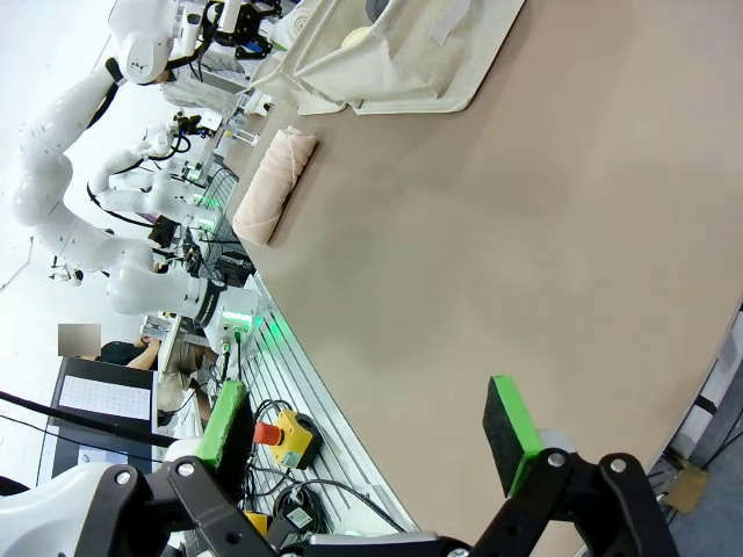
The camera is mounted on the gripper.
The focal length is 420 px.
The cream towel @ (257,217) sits 71.0 cm from the camera.
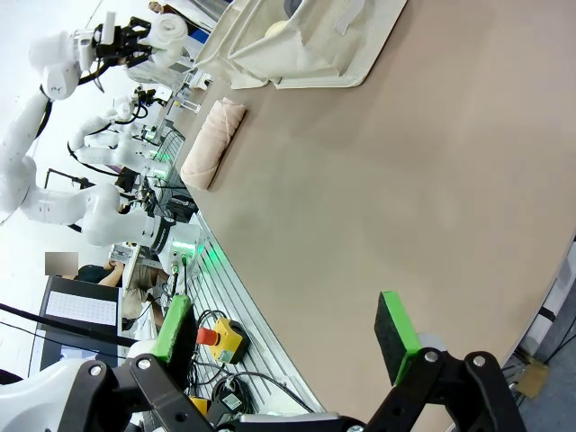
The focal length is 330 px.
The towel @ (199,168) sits 71.0 cm from the camera.
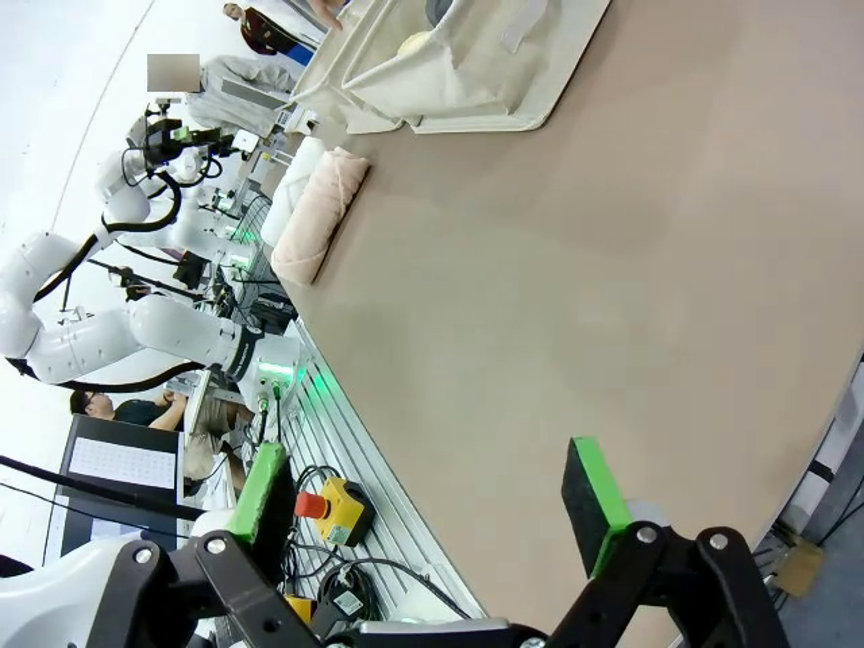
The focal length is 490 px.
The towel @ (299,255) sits 71.1 cm from the camera.
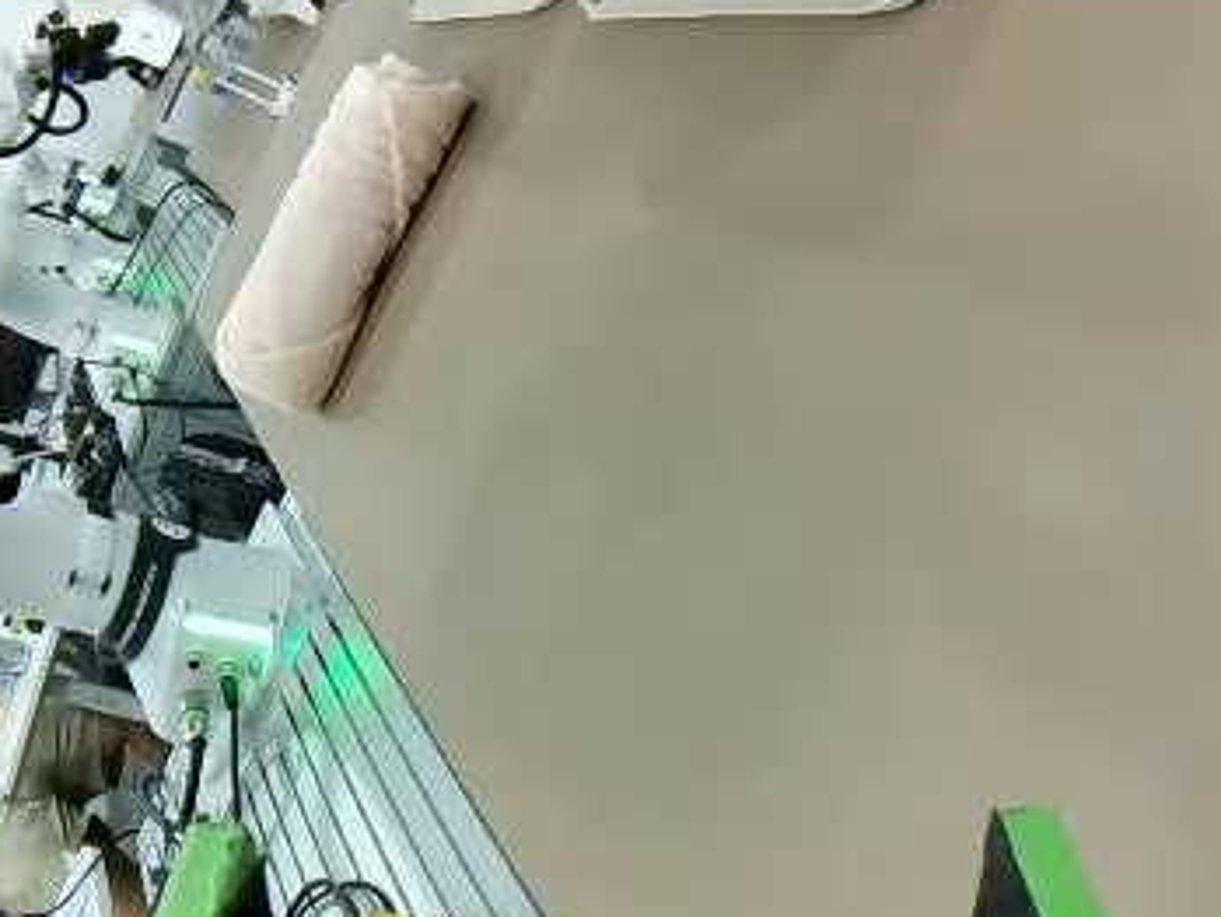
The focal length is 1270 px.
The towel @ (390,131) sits 68.4 cm from the camera.
